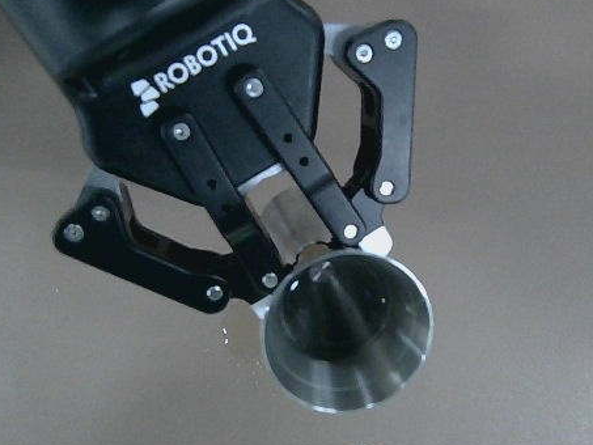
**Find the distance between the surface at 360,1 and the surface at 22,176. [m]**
About 0.227 metres

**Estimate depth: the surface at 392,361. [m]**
About 0.175 metres

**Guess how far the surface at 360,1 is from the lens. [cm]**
About 37.5 centimetres

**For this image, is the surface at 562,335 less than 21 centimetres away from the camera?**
No

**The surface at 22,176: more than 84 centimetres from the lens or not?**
No

